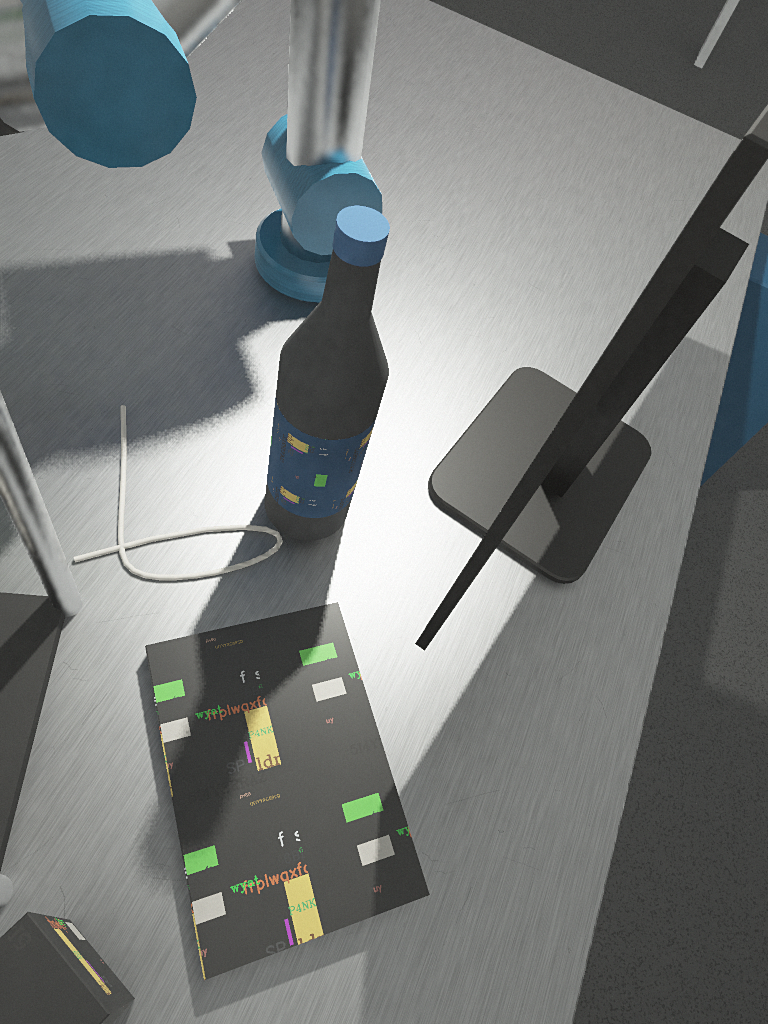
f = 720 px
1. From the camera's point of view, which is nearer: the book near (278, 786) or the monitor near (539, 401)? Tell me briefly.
I'd say the book.
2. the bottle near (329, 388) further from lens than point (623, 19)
no
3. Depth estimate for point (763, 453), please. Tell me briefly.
Its depth is about 184.4 cm.
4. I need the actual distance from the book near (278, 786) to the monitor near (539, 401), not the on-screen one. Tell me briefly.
Around 46.6 cm, point to point.
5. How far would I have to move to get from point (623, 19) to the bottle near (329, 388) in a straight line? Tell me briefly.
Straight line: 336.2 cm.
